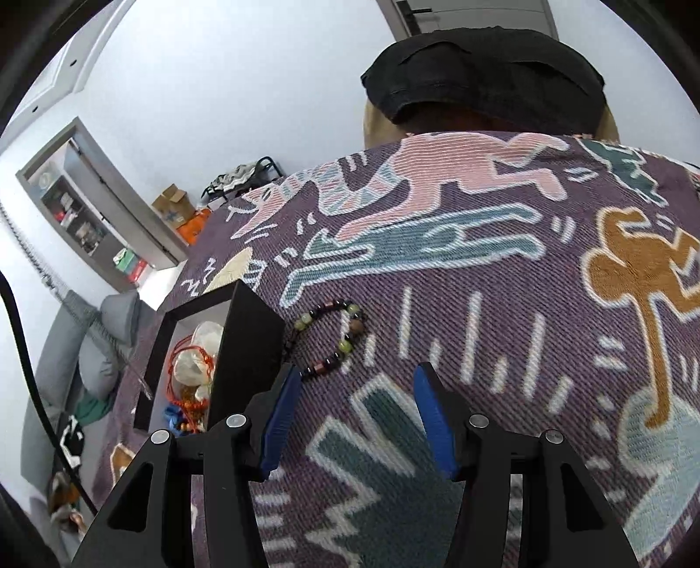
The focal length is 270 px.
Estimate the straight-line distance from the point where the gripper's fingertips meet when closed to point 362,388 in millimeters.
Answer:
36

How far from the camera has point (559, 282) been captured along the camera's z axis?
142mm

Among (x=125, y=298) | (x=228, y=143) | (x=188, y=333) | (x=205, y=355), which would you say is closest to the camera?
(x=205, y=355)

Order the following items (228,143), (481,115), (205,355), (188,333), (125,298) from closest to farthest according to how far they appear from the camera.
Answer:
(205,355) → (188,333) → (481,115) → (125,298) → (228,143)

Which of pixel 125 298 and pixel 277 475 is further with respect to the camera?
pixel 125 298

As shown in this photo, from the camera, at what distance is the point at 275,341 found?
0.645 ft

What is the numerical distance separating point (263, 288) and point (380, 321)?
0.135 m

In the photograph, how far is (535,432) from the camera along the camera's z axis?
0.104m

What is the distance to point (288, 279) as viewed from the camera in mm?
252

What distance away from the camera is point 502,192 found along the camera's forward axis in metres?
0.210

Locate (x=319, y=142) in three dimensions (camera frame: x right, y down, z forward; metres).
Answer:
(-0.216, -0.990, 1.464)

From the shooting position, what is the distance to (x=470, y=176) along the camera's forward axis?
23.8 cm

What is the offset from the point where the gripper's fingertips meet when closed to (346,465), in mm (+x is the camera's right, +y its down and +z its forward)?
(-5, 58, 5)

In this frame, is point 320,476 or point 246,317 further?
point 246,317

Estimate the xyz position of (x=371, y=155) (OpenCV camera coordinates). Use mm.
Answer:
(21, -178, 296)

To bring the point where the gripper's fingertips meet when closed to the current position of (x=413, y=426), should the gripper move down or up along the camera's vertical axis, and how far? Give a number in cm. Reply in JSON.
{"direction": "down", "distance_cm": 3.3}

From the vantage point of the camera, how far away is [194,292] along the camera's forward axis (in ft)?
1.050

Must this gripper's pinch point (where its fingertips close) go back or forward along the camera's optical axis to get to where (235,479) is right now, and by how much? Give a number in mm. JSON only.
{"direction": "back", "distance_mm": 78}

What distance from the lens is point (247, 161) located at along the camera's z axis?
1.629 metres

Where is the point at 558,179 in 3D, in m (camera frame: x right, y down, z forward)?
(0.203, -0.121, 0.191)

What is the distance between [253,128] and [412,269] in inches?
69.47

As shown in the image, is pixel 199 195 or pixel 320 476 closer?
pixel 320 476

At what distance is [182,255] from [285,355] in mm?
2832

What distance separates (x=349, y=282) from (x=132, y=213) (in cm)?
284.8

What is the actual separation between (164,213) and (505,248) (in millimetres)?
2726

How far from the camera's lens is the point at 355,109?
4.079 ft

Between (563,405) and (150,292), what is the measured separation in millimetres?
3342
